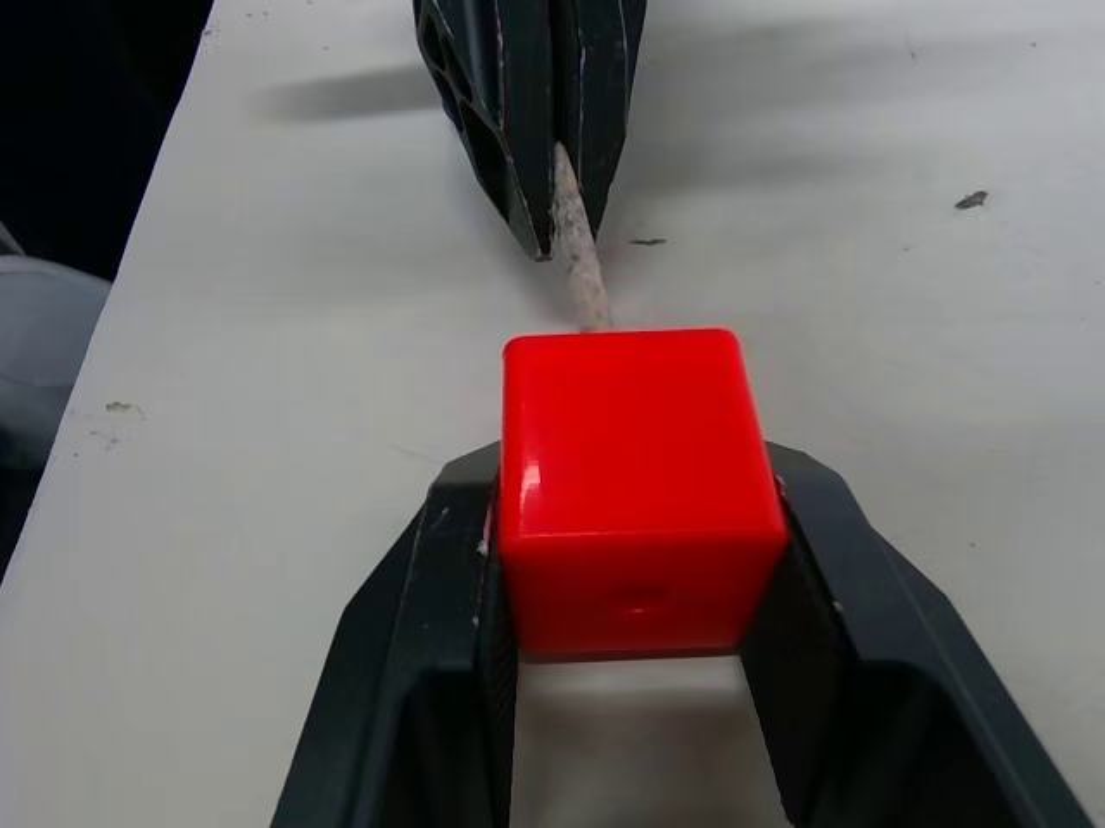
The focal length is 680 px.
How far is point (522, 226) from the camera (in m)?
0.100
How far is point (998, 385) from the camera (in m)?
0.098
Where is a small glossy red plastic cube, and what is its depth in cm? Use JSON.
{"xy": [643, 530], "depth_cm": 6.4}
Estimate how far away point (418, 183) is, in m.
0.131
